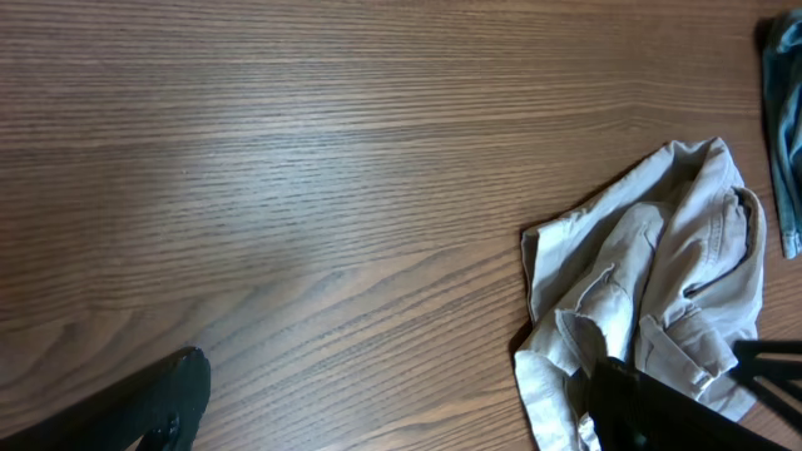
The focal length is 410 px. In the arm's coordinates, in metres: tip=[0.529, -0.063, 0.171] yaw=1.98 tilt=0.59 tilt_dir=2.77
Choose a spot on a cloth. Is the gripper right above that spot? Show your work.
Cloth: at (644, 262)
Going straight down, the gripper lands at: (279, 266)
Offset right in the picture ≈ 0.293 m
Offset up in the picture ≈ -0.006 m
Picture right, in the arm's axes = (cos(yaw), sin(yaw)) = (cos(1.98), sin(1.98)) = (-0.398, 0.917)
Picture up, in the arm's axes = (-sin(yaw), cos(yaw)) = (-0.917, -0.398)
Move = offset right · picture right + offset up · picture up = 0.293 · (-0.398, 0.917) + (-0.006) · (-0.917, -0.398) = (-0.111, 0.271) m
New position = tip + move = (0.529, -0.063) + (-0.111, 0.271) = (0.418, 0.208) m
Distance to move = √((-0.111)² + 0.271²) = 0.293 m
Lined up (within 0.02 m)? 0.293 ≥ 0.02, so no
